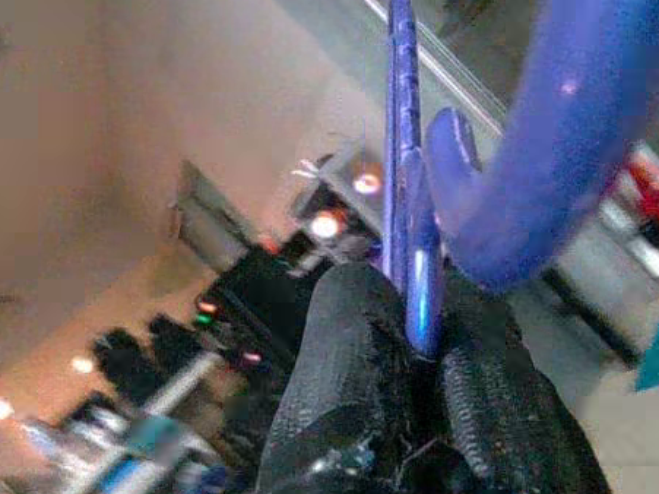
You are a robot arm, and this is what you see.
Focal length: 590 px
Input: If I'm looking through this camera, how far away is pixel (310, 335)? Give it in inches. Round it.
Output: About 3 in.
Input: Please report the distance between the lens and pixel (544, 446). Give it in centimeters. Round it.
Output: About 6 cm.
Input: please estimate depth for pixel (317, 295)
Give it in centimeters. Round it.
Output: About 8 cm.
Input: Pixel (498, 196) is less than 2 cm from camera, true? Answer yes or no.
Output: No.
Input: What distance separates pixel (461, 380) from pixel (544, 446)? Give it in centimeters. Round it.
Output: About 1 cm.
